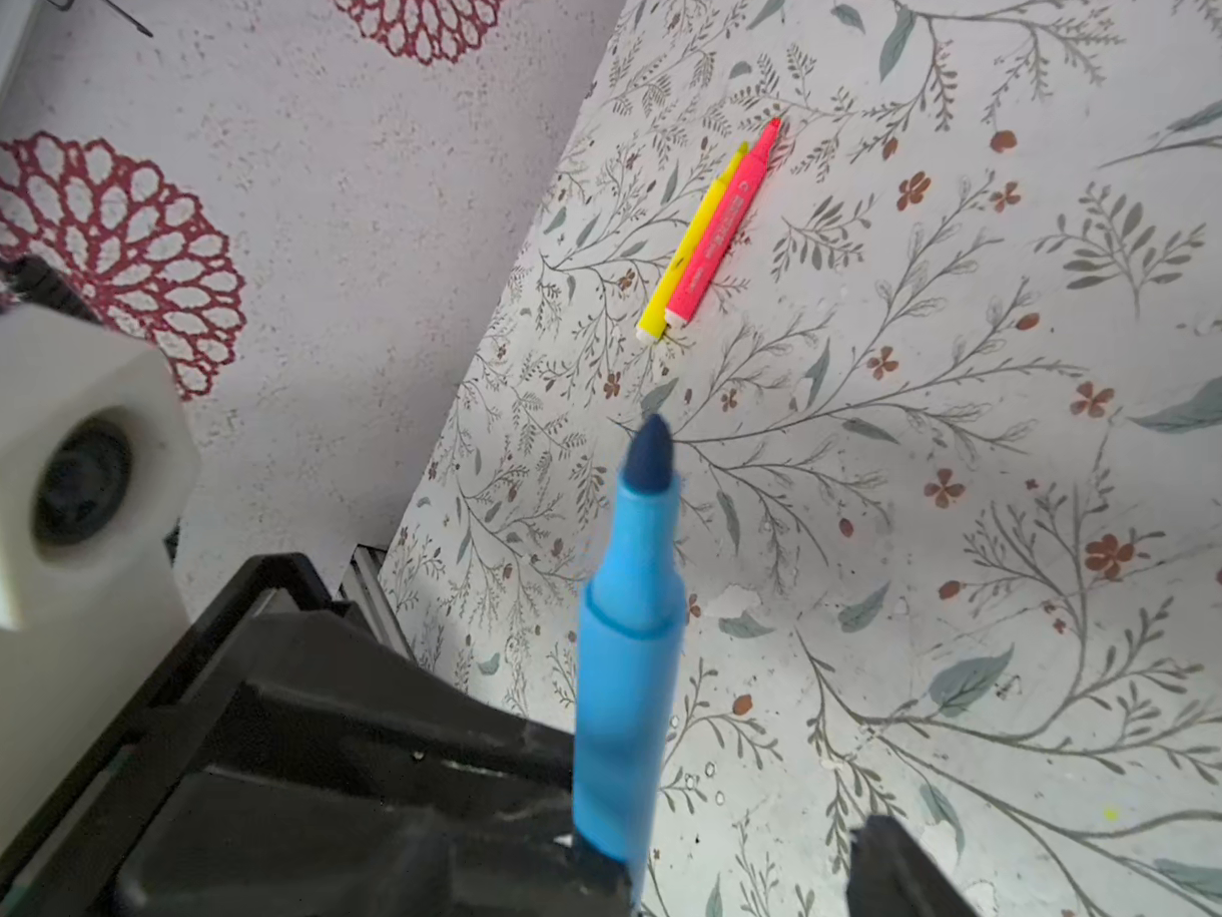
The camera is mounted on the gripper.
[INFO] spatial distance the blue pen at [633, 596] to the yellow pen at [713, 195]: 35 centimetres
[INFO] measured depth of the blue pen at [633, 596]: 8 centimetres
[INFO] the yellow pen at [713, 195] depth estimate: 39 centimetres
